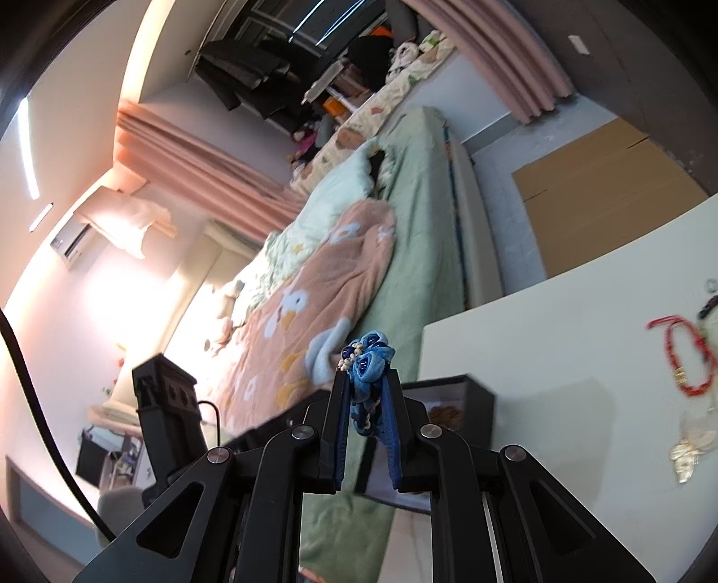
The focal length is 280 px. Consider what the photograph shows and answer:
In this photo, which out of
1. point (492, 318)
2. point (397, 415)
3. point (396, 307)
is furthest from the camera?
point (396, 307)

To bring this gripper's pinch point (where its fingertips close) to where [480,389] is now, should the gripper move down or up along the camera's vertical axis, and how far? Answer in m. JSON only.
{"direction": "down", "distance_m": 0.029}

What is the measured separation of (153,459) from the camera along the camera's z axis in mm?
125

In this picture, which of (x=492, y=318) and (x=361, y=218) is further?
(x=361, y=218)

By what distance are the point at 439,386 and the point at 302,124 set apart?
2.376m

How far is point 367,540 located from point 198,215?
266.1 cm

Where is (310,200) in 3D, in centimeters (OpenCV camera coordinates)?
(-20.7, -42.4, 100.8)

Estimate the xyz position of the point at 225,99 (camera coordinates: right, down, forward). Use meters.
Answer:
(-1.022, -1.549, 1.408)

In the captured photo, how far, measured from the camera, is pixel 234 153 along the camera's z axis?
5.550 ft

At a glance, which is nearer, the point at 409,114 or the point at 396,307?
the point at 396,307

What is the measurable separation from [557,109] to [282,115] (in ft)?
6.089

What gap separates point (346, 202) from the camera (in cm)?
75.5

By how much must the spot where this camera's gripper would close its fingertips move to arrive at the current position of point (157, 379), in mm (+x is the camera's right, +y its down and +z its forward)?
(-148, 14, 23)

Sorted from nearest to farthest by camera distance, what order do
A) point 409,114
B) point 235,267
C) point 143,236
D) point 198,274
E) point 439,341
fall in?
point 439,341, point 409,114, point 143,236, point 198,274, point 235,267

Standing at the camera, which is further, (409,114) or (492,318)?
(409,114)

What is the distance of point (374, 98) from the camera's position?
122.3cm

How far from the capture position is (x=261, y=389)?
1.588 feet

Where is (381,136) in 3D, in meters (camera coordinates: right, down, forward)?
(0.099, -0.961, 1.326)

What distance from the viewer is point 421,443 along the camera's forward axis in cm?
7.0

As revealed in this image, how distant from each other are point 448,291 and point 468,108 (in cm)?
134.9

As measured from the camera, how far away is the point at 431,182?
630mm

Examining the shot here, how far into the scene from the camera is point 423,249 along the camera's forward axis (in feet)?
1.580

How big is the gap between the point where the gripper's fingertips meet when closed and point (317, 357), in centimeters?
30.8

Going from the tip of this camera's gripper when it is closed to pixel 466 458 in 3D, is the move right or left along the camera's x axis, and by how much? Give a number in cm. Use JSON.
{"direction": "right", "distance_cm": 2.6}

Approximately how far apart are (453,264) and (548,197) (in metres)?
0.662

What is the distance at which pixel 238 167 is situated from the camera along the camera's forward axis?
1668mm

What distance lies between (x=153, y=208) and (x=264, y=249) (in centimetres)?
134.9
